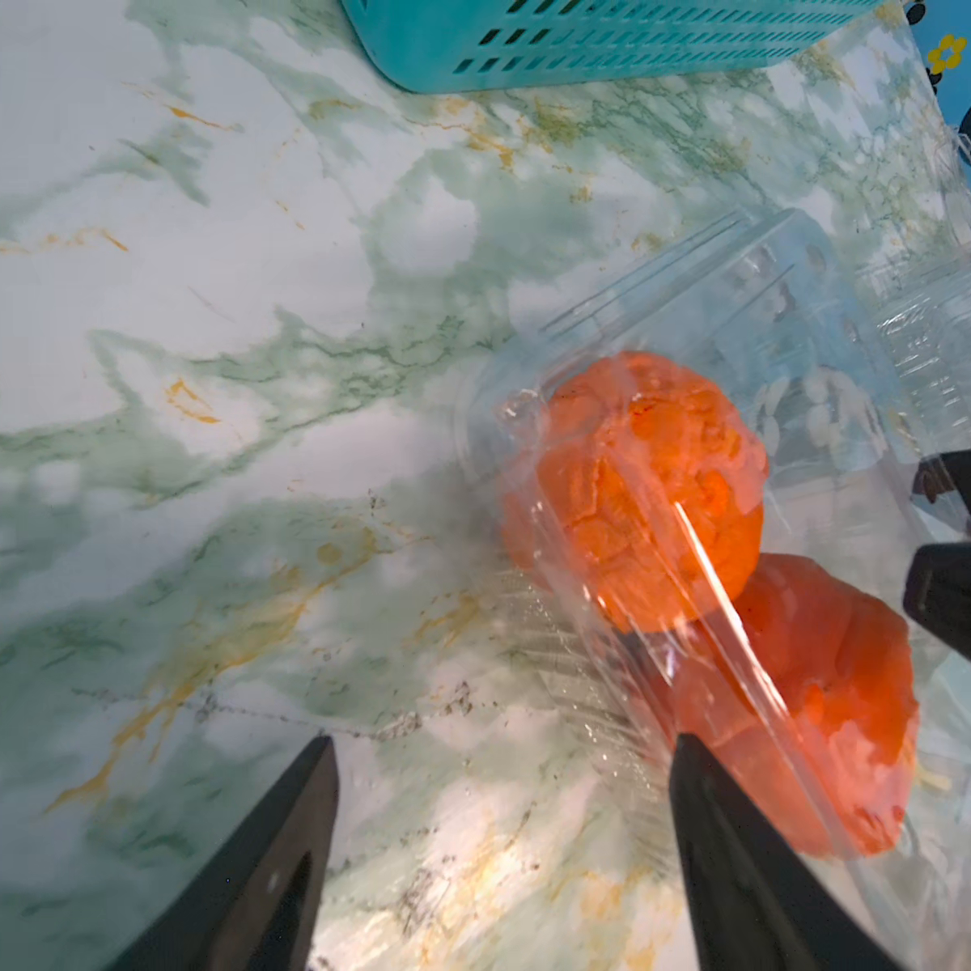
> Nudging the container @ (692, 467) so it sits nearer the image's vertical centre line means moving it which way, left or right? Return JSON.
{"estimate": "left"}
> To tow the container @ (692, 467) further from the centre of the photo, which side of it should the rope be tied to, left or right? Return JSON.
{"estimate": "right"}
